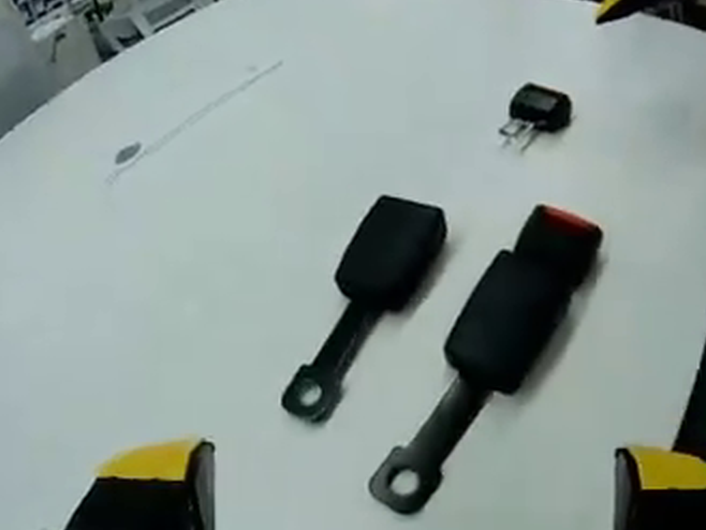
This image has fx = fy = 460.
Is the spot at (453, 494) out past 33 cm from the camera?
No
Please report the distance between the lens and the spot at (383, 138).
Approx. 40.7 cm
Could you estimate how far the spot at (492, 357) is from the camera?
Approx. 22.3 cm
Distance of the spot at (586, 434) from the lens?
Approx. 20.3 cm
What's the z-distance of the spot at (348, 507) from the camera?
Approx. 20.8 cm
Distance from the spot at (657, 316) to the spot at (586, 434)?
Approx. 9.3 cm
What's the 3D distance the spot at (374, 7) to the spot at (383, 138)?
Approx. 43.1 cm
